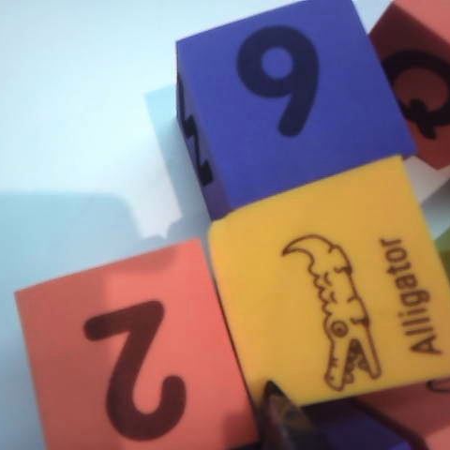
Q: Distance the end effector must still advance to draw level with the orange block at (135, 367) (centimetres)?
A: about 1.0 centimetres
